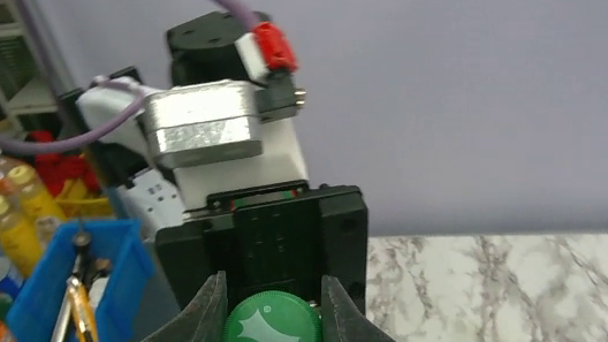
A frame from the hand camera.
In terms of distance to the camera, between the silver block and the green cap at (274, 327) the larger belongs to the silver block.
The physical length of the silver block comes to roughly 41 mm.
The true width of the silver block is 29 mm.
